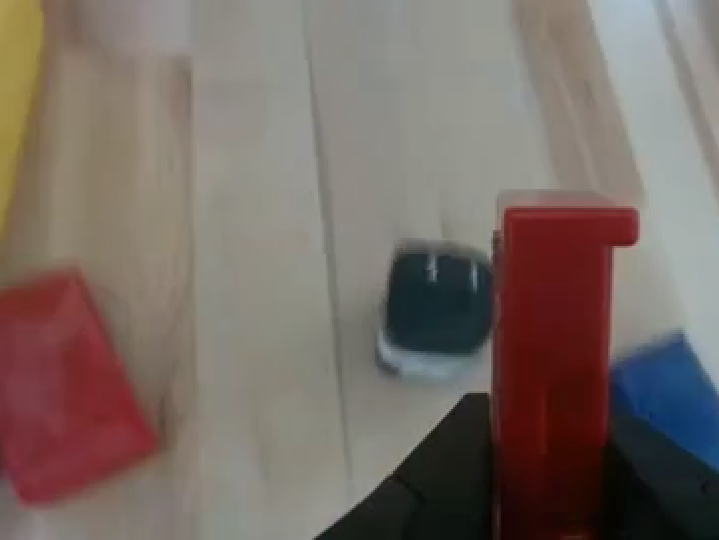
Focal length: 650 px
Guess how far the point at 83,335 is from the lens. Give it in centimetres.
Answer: I'd say 20.2cm.
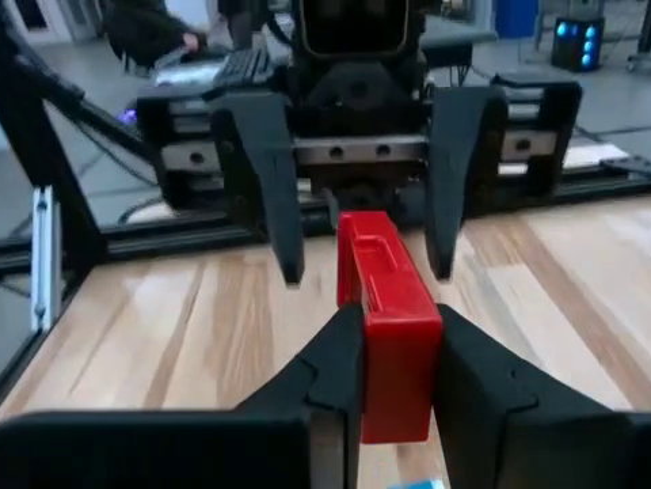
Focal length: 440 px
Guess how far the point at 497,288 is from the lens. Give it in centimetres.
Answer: I'd say 43.0cm.
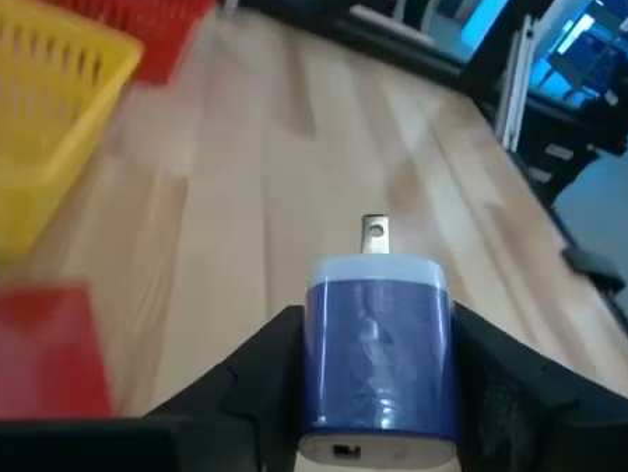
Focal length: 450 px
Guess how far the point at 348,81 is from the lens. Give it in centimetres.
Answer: I'd say 44.9cm.
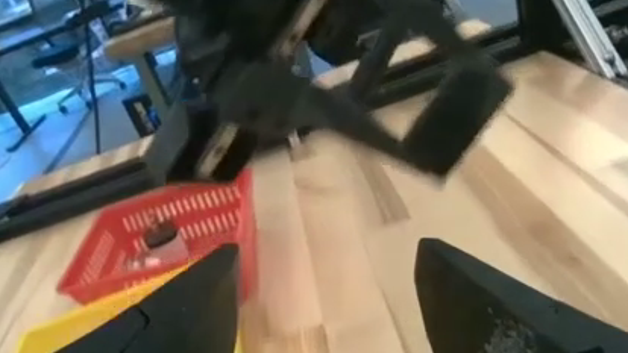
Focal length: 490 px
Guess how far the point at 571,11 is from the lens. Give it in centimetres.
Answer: I'd say 50.9cm.
